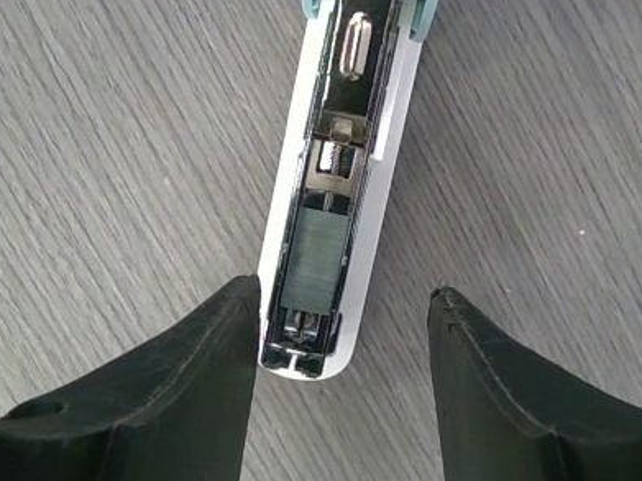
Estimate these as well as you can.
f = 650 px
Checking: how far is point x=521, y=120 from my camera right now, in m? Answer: 0.169 m
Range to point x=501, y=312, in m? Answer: 0.178 m
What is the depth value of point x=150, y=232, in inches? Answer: 7.2 in
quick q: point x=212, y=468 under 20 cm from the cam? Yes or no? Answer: yes
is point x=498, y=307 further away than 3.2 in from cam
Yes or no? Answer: yes
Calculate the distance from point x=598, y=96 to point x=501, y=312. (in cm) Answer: 6.4 cm
